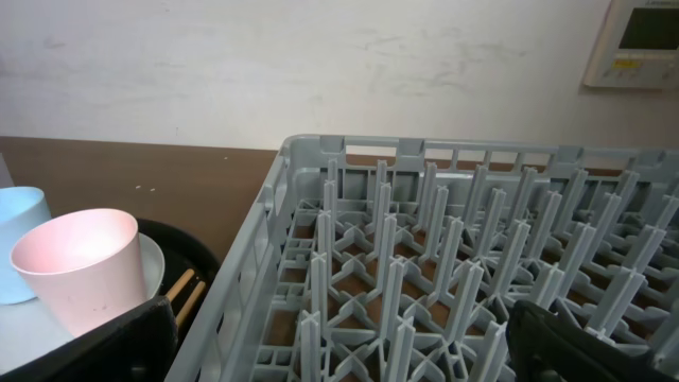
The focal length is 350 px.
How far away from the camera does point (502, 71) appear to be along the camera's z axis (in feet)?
1.70

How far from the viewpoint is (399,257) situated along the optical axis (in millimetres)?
353

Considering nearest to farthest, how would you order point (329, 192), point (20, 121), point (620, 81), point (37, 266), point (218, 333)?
point (218, 333)
point (37, 266)
point (329, 192)
point (620, 81)
point (20, 121)

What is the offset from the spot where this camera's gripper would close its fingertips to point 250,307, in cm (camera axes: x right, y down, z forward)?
(-5.9, 4.7, 14.5)

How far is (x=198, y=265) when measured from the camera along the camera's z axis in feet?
1.14

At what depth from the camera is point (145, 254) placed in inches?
13.69

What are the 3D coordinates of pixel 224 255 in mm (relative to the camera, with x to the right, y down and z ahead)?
(-121, 71, 372)

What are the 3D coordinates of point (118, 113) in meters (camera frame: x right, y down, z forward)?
(-0.401, -0.141, 0.628)

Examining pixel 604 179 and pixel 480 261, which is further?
pixel 604 179

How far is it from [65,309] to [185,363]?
14.6 cm

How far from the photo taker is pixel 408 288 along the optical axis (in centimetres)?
32.7

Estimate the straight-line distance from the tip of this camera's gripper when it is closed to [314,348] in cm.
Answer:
12.8

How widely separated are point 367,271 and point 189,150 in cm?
43.5

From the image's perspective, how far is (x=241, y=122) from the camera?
61.1 cm

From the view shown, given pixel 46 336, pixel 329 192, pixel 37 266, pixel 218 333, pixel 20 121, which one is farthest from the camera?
pixel 20 121

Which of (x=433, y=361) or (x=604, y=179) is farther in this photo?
(x=604, y=179)

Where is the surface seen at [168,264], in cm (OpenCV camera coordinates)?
(-17.4, 7.7, 35.3)

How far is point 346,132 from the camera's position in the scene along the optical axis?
1.957ft

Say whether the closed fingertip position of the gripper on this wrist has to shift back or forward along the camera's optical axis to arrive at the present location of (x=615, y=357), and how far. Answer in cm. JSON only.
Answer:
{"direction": "back", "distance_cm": 3.1}

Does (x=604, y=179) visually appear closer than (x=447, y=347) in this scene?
No

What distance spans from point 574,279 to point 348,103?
395mm

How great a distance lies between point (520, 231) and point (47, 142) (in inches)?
31.14

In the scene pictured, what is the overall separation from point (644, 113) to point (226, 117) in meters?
0.67

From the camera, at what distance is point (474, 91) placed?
535 millimetres

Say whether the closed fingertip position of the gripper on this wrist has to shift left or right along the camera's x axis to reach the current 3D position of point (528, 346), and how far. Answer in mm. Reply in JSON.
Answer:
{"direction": "right", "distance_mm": 48}

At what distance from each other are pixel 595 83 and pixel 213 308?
58.4cm

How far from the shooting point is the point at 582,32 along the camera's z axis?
477 mm
